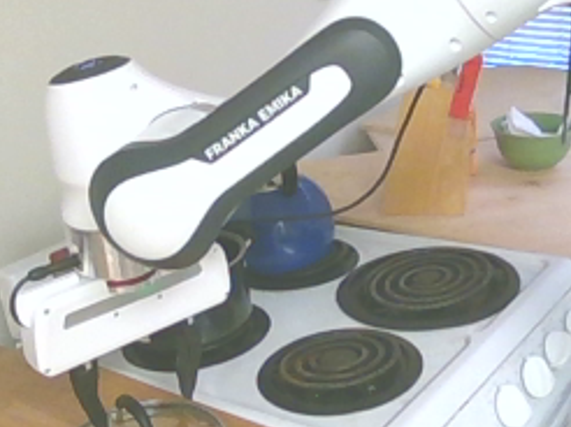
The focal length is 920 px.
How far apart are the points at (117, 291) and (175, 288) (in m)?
0.058
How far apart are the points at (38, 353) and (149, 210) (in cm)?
21.8
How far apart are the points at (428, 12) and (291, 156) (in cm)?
13.3
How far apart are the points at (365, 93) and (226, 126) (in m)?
0.098
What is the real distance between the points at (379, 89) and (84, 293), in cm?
33.8
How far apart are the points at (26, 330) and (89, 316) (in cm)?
5.3
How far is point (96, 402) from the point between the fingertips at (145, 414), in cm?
6.8
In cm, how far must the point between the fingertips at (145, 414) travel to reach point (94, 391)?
7.7
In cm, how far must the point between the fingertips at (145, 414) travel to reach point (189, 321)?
10.5
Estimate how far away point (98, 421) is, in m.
0.858
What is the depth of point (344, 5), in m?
0.618
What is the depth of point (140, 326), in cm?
84.3
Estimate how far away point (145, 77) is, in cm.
74.0
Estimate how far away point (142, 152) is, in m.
0.647
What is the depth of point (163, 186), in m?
0.643
